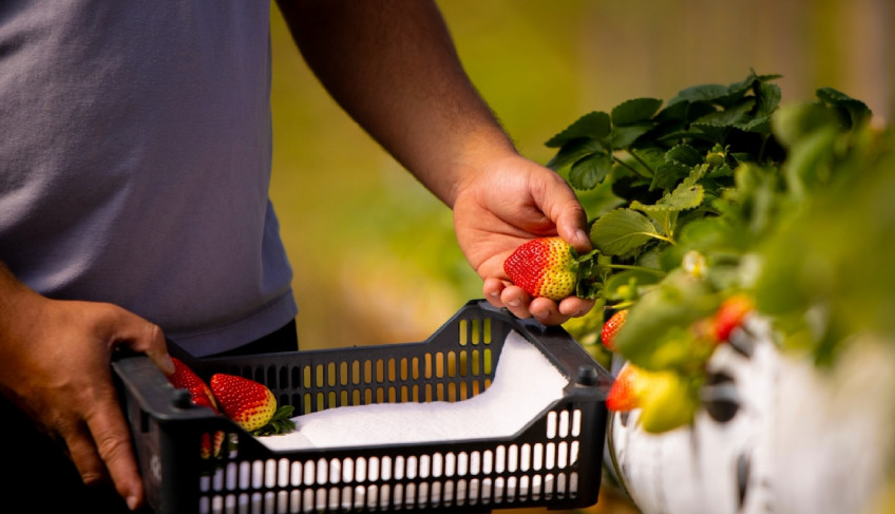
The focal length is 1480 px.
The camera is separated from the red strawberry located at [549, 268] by 104.0 centimeters.
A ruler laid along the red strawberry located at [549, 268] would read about 6.0 centimeters.
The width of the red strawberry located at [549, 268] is 4.3 centimeters.
